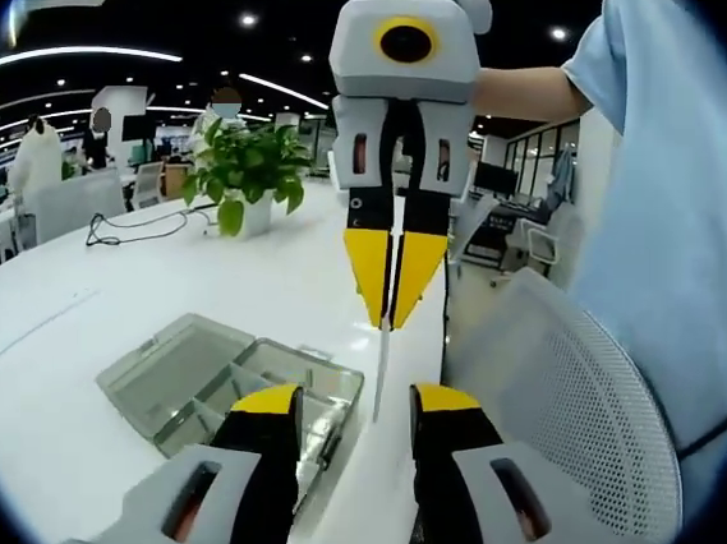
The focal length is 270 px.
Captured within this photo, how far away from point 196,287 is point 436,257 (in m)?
0.43

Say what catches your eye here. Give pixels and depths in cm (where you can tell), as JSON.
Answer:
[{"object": "white mesh chair", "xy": [551, 396]}, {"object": "box", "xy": [233, 372], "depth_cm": 21.6}, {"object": "thin clear divider", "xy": [381, 372]}]

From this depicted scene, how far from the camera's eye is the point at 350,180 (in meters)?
0.13

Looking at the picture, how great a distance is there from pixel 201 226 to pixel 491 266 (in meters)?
2.87

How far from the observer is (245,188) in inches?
22.99

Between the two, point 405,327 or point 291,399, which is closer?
point 291,399

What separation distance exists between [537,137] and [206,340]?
6191 millimetres

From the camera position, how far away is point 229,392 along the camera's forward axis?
0.702ft

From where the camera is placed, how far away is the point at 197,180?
546 millimetres

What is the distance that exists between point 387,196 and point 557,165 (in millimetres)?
3130

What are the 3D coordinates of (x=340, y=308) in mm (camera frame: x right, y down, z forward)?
(-36, 57, 422)

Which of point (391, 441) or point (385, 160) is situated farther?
point (391, 441)

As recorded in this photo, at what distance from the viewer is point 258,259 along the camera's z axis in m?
0.55

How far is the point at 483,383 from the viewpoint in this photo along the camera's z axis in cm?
24.7

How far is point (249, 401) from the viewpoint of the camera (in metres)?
0.08

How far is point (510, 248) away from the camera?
7.991ft

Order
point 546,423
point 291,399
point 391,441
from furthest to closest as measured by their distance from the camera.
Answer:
1. point 391,441
2. point 546,423
3. point 291,399

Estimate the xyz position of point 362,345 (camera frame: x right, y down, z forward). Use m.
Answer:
(-0.001, 0.097, 0.346)
